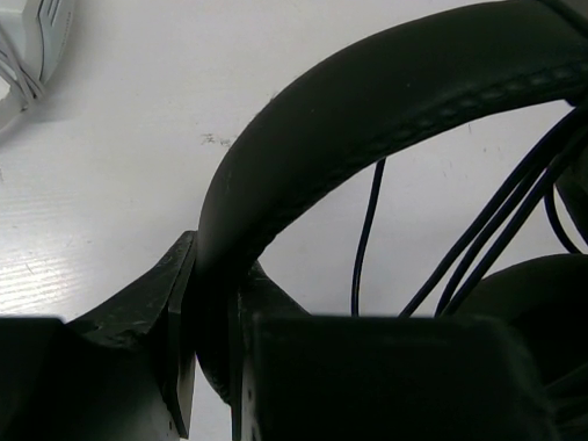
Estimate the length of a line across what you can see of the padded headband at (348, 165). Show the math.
Real size ≈ 9.2 cm
Endpoints: (198, 294), (540, 1)
Size in pixels = √((540 − 198)² + (294 − 1)²) = 450 px
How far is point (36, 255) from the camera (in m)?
0.34
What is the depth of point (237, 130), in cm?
40.7
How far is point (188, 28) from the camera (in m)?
0.41
